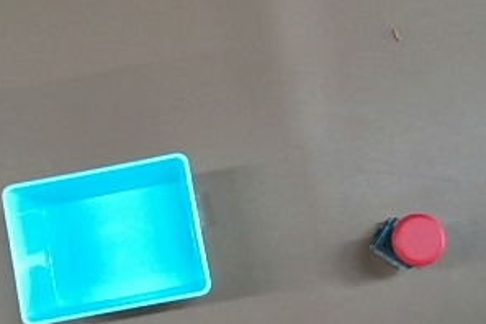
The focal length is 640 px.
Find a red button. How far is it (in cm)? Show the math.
Pixel: (419, 238)
Edge pixels: (391, 240), (445, 240)
Apparent size = 445 - 391 = 54 px
Real size ~ 4.0 cm
Distance from the camera = focal length * real size / apparent size = 640 * 4.0 / 54 = 47.4 cm
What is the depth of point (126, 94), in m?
0.556
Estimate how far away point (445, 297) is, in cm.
53.4
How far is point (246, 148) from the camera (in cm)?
54.9
